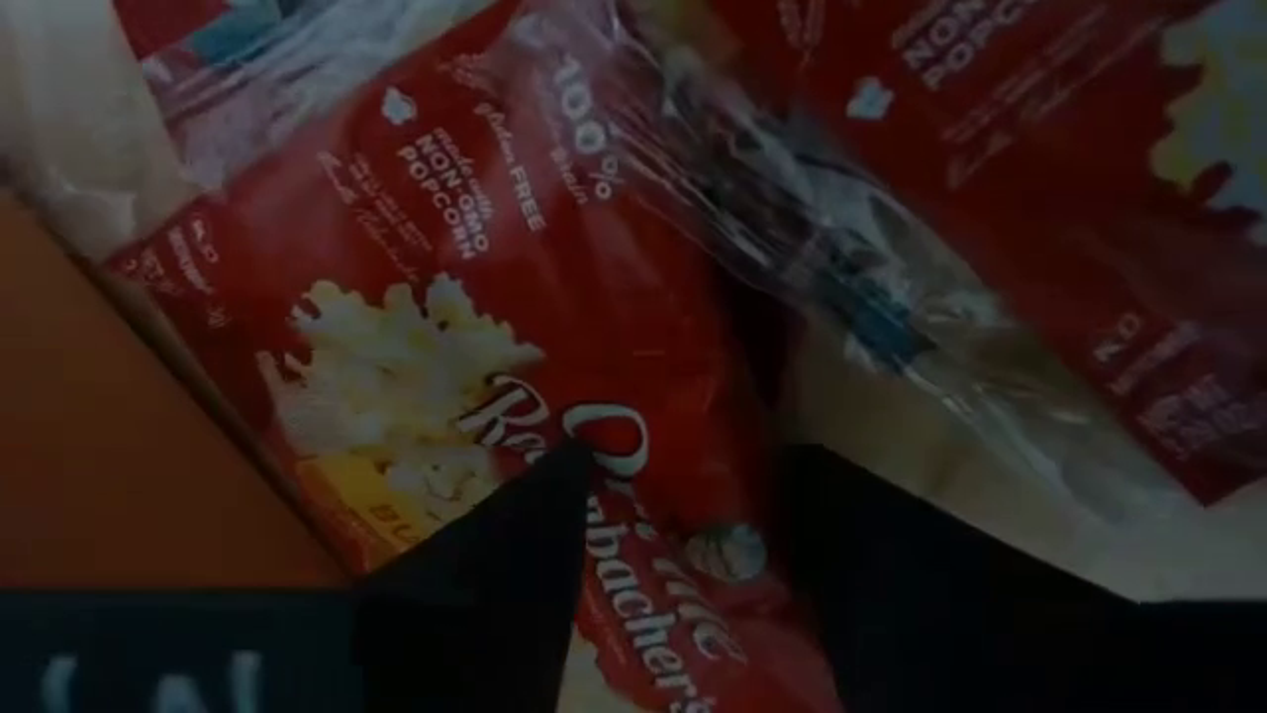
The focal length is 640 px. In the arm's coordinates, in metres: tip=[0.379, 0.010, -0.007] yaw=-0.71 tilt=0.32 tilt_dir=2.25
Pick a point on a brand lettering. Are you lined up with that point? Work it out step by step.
Brand lettering: pixel (620, 569)
Spot straight below the gripper: (697, 474)
Error right in the image ≈ -0.012 m
Error up in the image ≈ -0.015 m
Image right, in the arm's axes = (cos(yaw), sin(yaw)) = (cos(-0.71), sin(-0.71)) = (0.758, -0.652)
Image up, in the arm's axes = (-sin(yaw), cos(yaw)) = (0.652, 0.758)
Move = error right × image right + error up × image up = -0.012 × (0.758, -0.652) + (-0.015) × (0.652, 0.758) = (-0.019, -0.004) m
Goal = tip + move = (0.379, 0.010) + (-0.019, -0.004) = (0.360, 0.006) m
Distance to move = √((-0.019)² + (-0.004)²) = 0.019 m
Lined up (within 0.02 m)? 0.019 < 0.02, so yes
